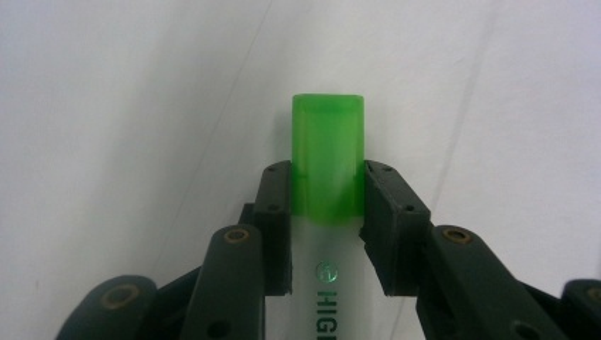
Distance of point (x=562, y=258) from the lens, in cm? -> 12.4
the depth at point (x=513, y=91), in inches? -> 5.2
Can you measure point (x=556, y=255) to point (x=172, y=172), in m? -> 0.157
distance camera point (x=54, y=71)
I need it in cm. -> 11.9
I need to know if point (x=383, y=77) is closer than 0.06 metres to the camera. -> No.
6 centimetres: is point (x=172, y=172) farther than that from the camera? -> Yes.
